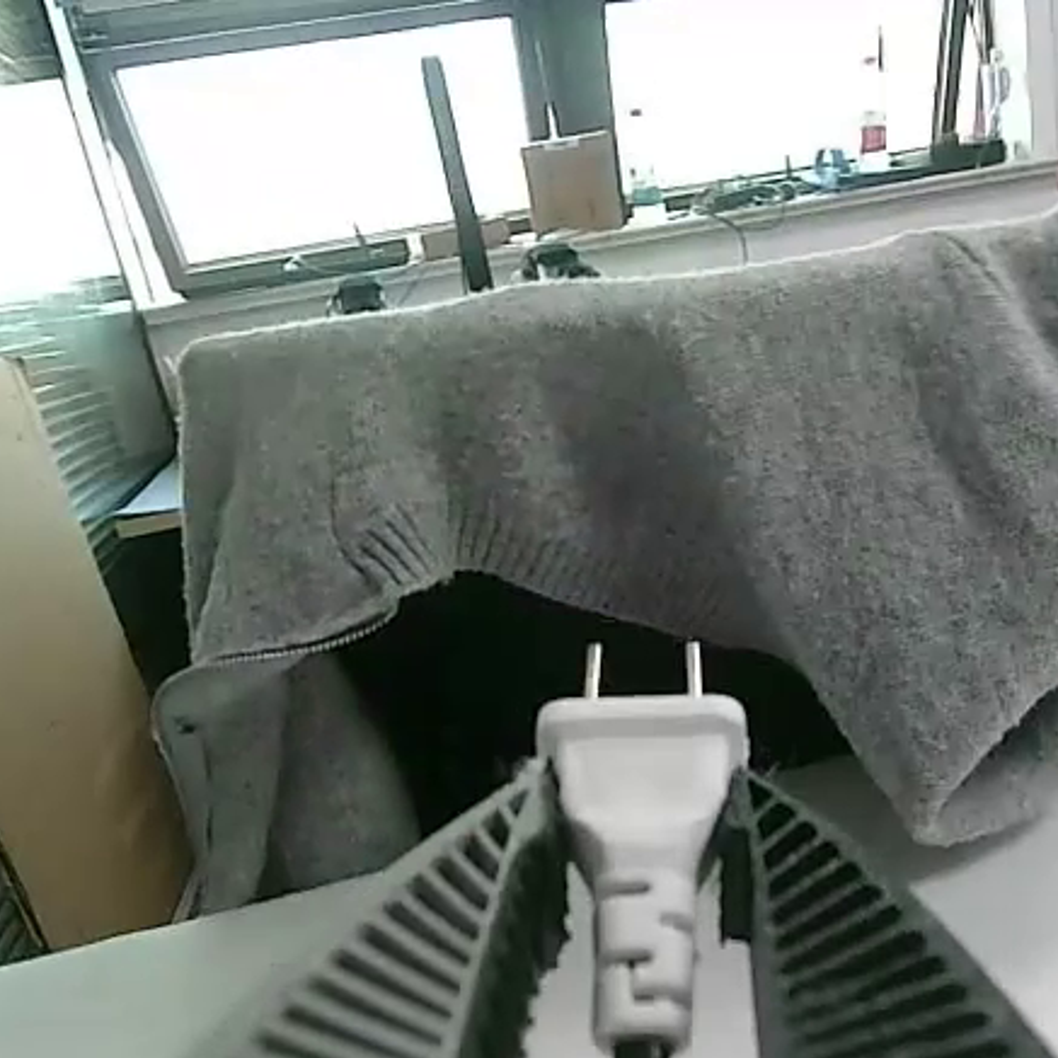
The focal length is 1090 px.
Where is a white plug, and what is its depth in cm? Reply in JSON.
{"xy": [645, 768], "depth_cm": 12.7}
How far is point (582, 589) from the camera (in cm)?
43.7
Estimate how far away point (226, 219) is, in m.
2.294
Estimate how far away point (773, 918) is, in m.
0.103
